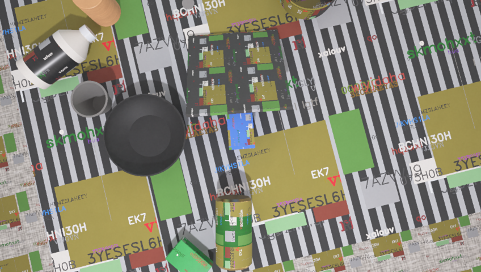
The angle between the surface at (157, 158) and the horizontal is 31°.
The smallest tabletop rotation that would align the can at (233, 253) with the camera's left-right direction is 90°.
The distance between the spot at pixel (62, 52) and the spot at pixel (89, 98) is 9 cm.
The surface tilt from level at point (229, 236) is 12°.
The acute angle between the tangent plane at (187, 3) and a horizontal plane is 0°.
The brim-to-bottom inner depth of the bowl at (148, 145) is 3 cm.
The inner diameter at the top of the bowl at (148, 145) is 15 cm.
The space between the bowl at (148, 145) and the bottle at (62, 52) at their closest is 11 cm.
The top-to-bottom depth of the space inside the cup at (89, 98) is 5 cm.
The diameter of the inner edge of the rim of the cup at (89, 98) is 6 cm.
